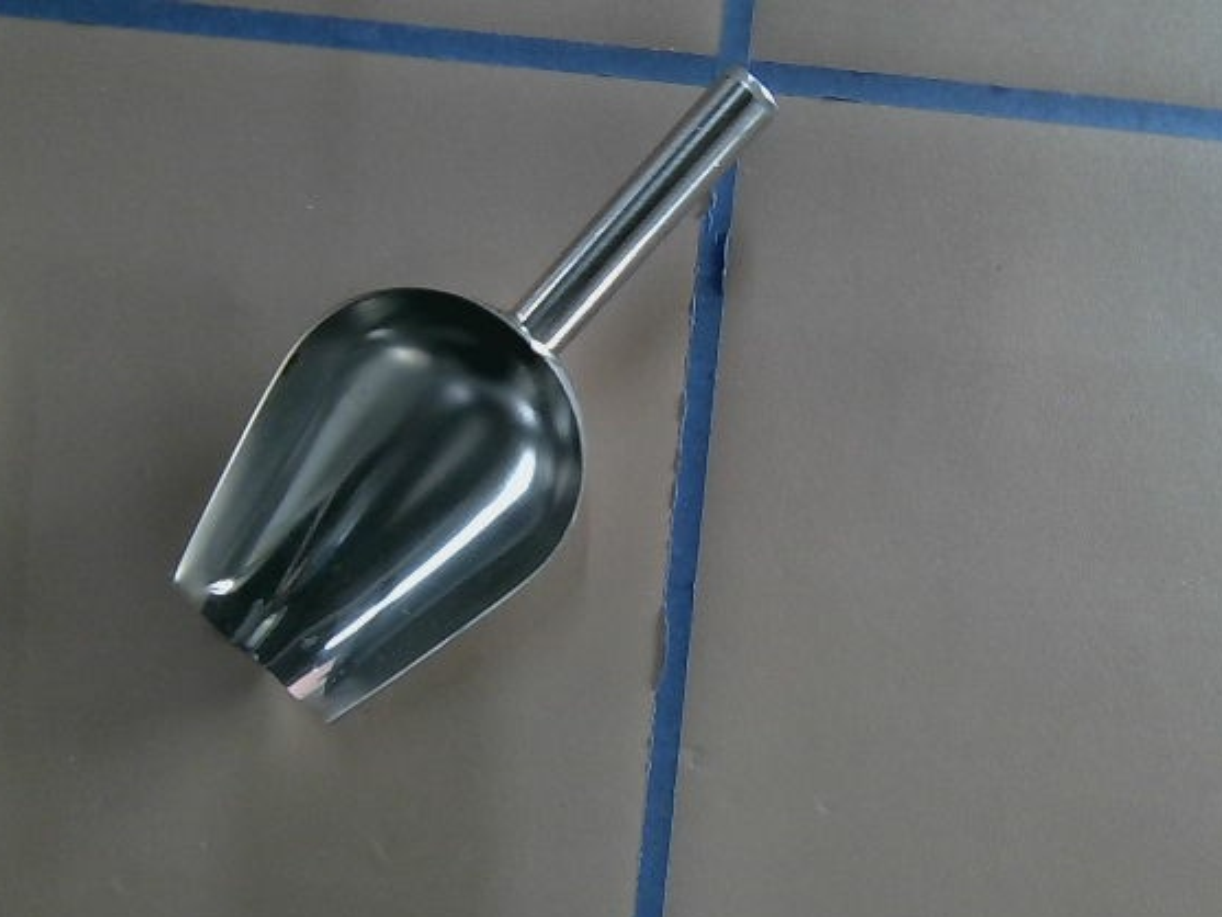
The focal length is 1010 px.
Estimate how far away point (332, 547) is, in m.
0.31
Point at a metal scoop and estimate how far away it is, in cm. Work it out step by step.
Position in the image: (398, 483)
Endpoints: (231, 641), (771, 101)
Size in the image = √((771 − 231)² + (641 − 101)²) = 764 px
Physical size ≈ 23.3 cm
Depth = focal length × physical size / size in the image = 1010 × 23.3 / 764 = 30.8 cm
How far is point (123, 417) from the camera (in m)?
0.34
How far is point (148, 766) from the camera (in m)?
0.34
